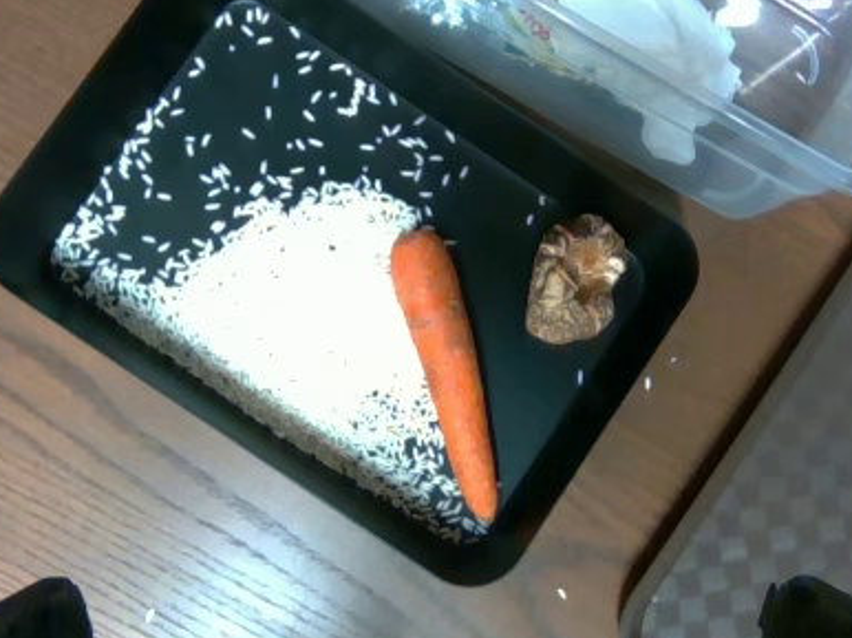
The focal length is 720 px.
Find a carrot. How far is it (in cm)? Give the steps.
Location: (422, 272)
Opposite edges: (409, 231), (498, 509)
Span in the image = √((498 − 409)² + (509 − 231)²) = 292 px
True span ≈ 13.4 cm
Depth = focal length × true span ÷ span in the image = 720 × 13.4 ÷ 292 = 33.0 cm
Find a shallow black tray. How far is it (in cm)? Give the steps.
Location: (550, 416)
Opposite edges: (84, 82), (602, 427)
Span in the image = √((602 − 84)² + (427 − 82)²) = 622 px
True span ≈ 28.1 cm
Depth = focal length × true span ÷ span in the image = 720 × 28.1 ÷ 622 = 32.5 cm
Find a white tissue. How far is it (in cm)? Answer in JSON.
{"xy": [625, 1], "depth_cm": 33.4}
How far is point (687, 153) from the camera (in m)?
0.321
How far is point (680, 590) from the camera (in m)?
0.345
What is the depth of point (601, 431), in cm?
32.3
